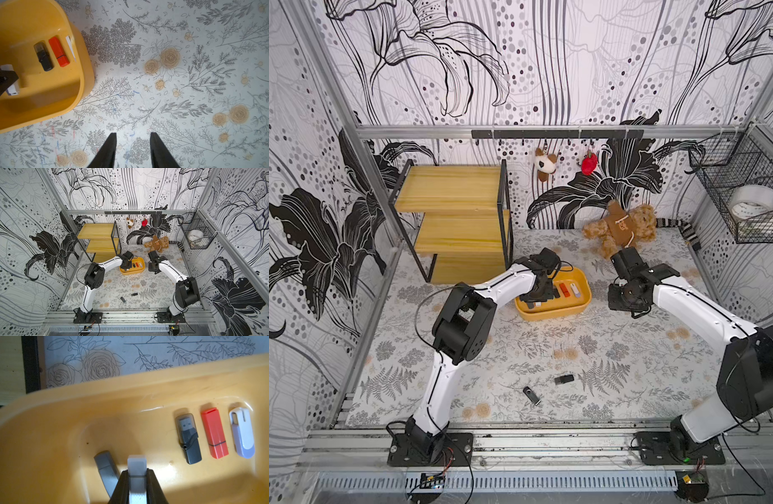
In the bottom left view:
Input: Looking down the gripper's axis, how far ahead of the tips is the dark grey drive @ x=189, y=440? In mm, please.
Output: Along where the gripper points, the separation between its tips and the dark grey drive @ x=189, y=440 is 21mm.
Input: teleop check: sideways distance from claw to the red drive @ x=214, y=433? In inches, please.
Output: The lateral move that lines the hand up with the red drive @ x=214, y=433 is 3.4in to the right.
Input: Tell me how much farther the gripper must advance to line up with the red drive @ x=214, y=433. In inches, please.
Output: The along-axis distance from the fingertips to the red drive @ x=214, y=433 works out to 1.0in.
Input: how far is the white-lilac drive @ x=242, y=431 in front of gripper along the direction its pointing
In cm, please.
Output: Ignoring sideways offset, the white-lilac drive @ x=242, y=431 is ahead of the fingertips along the tool axis by 2.6cm.
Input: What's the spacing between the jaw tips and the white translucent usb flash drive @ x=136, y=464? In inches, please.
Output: The gap from the gripper tips to the white translucent usb flash drive @ x=136, y=464 is around 0.6in.
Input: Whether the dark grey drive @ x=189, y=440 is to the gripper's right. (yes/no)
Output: yes
